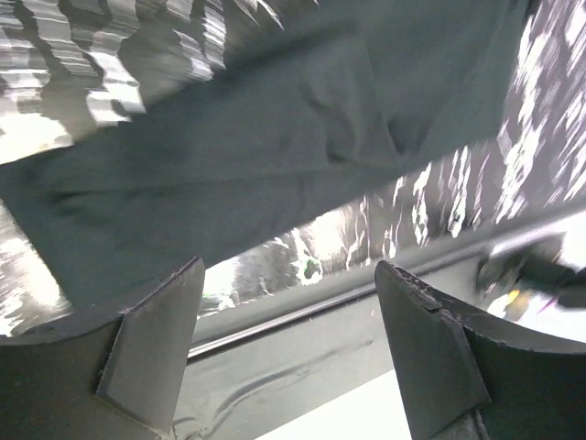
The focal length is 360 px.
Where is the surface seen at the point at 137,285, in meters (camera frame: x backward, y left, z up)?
(-0.287, 0.126, -0.050)

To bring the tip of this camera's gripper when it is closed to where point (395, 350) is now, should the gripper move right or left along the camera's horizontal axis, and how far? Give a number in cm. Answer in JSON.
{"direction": "right", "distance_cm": 3.7}

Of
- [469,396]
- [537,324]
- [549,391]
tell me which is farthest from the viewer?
[537,324]

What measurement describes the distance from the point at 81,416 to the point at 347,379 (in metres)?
0.397

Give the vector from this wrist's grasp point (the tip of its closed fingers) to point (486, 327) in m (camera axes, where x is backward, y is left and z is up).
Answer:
(0.069, -0.045, -0.004)

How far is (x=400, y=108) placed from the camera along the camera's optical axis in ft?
1.176

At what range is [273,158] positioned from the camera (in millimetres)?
311

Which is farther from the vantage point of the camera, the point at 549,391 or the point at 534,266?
the point at 534,266

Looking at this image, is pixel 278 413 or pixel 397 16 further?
pixel 278 413

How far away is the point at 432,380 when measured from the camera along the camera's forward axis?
0.091m

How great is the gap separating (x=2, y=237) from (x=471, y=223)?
47.6 centimetres

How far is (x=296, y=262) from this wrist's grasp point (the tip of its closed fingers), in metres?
0.202

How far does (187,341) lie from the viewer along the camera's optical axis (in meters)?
0.127

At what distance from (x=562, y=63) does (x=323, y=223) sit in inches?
15.43

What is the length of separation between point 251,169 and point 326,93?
9.6cm

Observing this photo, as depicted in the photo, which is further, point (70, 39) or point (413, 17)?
point (413, 17)

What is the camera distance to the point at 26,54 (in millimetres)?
220

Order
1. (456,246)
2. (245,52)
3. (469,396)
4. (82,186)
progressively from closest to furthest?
(469,396) → (82,186) → (245,52) → (456,246)

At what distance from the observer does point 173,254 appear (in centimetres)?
29.3

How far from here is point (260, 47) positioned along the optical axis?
0.282m

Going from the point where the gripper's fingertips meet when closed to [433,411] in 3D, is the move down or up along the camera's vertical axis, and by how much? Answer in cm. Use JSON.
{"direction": "down", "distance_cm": 2.9}

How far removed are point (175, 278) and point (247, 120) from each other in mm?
203

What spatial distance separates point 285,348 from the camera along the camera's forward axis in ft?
1.213

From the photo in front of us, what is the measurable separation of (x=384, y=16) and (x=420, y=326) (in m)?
0.316

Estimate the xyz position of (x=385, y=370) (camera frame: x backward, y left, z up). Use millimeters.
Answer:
(-447, -115, -185)

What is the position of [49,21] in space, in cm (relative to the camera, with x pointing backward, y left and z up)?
(-22.1, 15.3, 12.6)

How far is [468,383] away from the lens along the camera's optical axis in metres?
0.073
